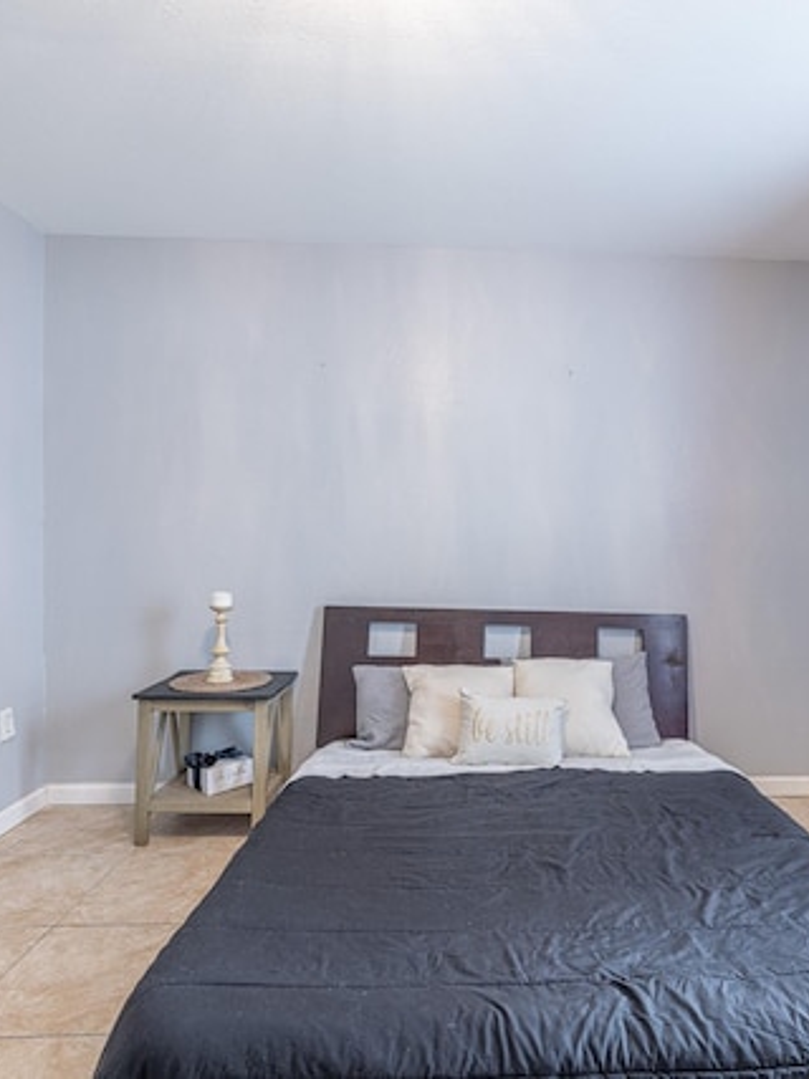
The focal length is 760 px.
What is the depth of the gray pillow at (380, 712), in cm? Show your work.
Endpoints: (381, 665), (381, 749)
Physical size ≈ 34.4 cm
Size in pixels = 749 - 665 = 84 px
Depth = focal length * physical size / size in pixels = 760 * 34.4 / 84 = 311.2 cm
